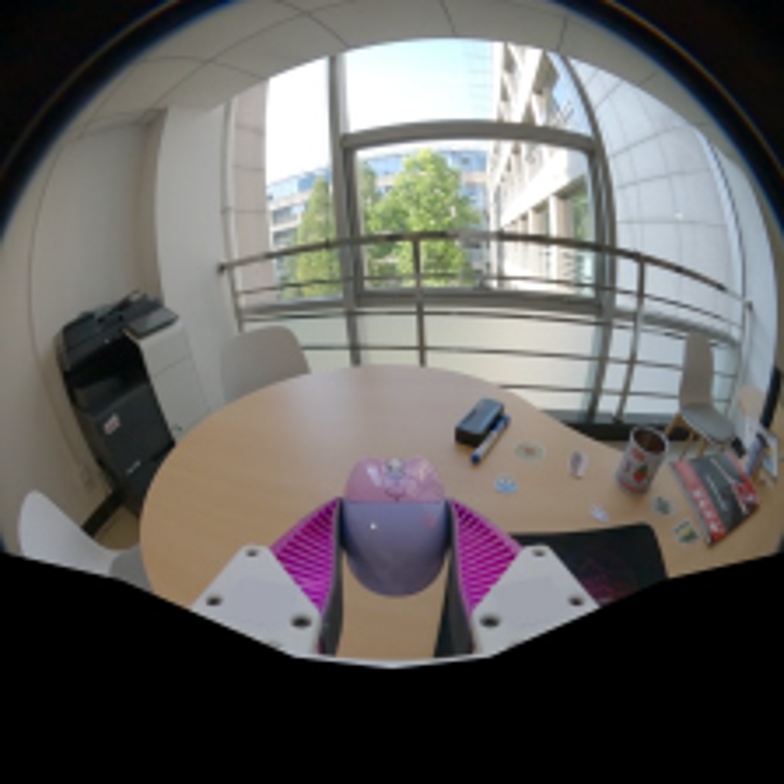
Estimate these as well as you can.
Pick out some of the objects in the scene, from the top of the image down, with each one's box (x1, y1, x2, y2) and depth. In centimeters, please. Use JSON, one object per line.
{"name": "white cabinet", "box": [130, 318, 210, 441], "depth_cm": 112.6}
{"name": "white chair", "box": [220, 326, 308, 402], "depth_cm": 114.6}
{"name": "black eraser", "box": [455, 399, 504, 444], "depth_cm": 49.6}
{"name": "blue marker pen", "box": [472, 416, 511, 466], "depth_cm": 51.8}
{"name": "patterned mug", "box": [616, 427, 668, 494], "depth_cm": 34.9}
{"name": "small sticker", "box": [514, 441, 546, 462], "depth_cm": 46.8}
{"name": "small sticker", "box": [570, 452, 588, 480], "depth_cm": 42.7}
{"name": "small sticker", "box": [494, 476, 518, 494], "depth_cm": 41.5}

